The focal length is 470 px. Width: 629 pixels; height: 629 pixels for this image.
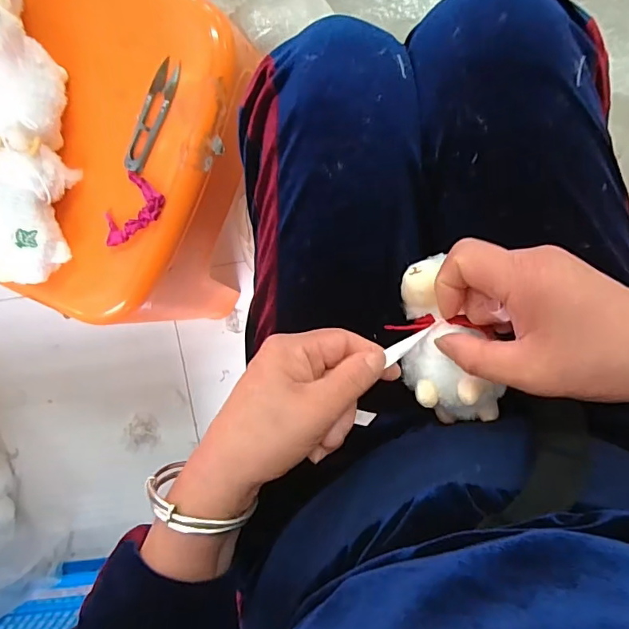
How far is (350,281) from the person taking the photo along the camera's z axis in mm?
310

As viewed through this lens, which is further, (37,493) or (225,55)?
(37,493)

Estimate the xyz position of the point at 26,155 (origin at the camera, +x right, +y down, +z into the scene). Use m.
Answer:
(-0.247, -0.137, 0.404)

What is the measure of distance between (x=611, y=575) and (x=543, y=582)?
0.030 meters

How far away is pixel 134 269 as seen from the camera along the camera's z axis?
0.457 m

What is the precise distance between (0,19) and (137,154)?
13.2cm

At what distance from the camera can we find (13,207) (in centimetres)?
41.0

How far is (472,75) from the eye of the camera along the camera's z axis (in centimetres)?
27.9

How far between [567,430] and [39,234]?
1.455 ft

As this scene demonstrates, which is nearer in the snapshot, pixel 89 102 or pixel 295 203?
pixel 295 203

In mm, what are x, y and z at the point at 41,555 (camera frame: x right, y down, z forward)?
(-465, 412, 803)

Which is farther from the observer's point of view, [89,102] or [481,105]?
[89,102]

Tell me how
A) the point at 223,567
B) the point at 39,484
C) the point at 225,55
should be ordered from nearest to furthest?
the point at 223,567
the point at 225,55
the point at 39,484

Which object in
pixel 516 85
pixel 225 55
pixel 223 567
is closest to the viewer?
pixel 516 85

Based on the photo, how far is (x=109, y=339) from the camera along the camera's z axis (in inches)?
31.65

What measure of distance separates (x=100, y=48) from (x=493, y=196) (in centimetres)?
38.7

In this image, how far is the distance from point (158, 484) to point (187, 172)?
27.7 cm

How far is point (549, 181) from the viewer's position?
11.06 inches

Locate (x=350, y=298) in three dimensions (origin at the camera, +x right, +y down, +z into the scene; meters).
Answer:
(0.024, -0.010, 0.312)

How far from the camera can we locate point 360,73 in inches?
11.12

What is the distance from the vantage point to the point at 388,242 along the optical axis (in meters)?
0.310

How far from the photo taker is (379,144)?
29.3cm

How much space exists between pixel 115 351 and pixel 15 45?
519 mm
